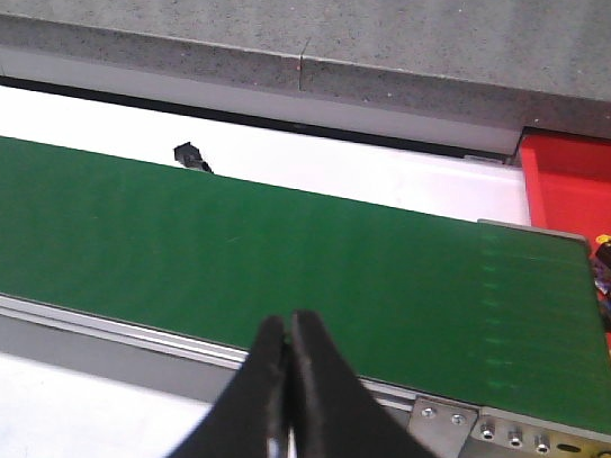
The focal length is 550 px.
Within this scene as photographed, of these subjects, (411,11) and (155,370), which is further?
(411,11)

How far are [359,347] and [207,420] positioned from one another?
261 mm

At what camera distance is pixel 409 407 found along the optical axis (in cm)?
31.9

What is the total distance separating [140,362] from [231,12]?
394 mm

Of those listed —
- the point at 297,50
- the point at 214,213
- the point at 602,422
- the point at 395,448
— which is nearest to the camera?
the point at 395,448

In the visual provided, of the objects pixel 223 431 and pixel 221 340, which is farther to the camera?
pixel 221 340

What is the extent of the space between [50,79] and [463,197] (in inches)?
18.81

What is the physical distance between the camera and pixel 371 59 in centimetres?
53.2

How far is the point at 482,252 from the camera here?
39.0cm

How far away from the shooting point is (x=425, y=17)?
60.5cm

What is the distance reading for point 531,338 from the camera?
342 mm

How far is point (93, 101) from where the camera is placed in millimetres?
626

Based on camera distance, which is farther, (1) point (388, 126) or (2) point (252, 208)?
(1) point (388, 126)

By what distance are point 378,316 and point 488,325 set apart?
0.067m

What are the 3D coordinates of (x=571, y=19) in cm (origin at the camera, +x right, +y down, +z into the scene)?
(29.1, -23.0, 61.6)

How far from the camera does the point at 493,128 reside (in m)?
0.556

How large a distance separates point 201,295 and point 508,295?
19.5 cm

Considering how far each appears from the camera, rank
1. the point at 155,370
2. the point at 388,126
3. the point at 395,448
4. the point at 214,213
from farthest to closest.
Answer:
the point at 388,126
the point at 214,213
the point at 155,370
the point at 395,448

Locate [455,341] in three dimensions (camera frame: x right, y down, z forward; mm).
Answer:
(88, 66, 337)

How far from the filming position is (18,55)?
0.613 meters

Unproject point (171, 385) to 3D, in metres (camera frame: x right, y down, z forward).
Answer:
(-0.089, 0.104, 0.372)

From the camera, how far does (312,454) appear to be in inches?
2.76

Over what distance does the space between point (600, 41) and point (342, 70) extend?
0.909 ft
